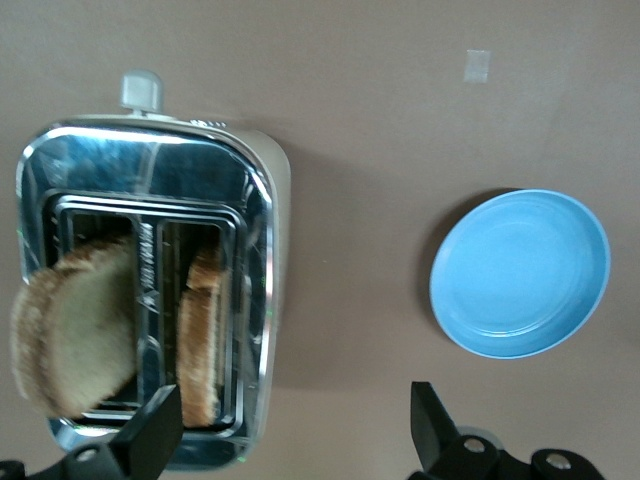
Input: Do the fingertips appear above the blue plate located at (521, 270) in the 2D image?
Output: No.
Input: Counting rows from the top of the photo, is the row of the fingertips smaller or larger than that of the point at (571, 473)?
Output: Smaller.
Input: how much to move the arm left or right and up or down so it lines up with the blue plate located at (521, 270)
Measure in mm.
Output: Right 235 mm, up 8 mm.
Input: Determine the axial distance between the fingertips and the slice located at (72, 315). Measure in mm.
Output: 50 mm.
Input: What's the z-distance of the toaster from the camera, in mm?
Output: 221 mm.
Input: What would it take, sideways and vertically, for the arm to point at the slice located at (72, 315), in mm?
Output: Left 129 mm, up 18 mm.
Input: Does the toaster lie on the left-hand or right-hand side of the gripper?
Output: Left.
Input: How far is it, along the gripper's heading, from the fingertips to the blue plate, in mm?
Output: 276 mm.
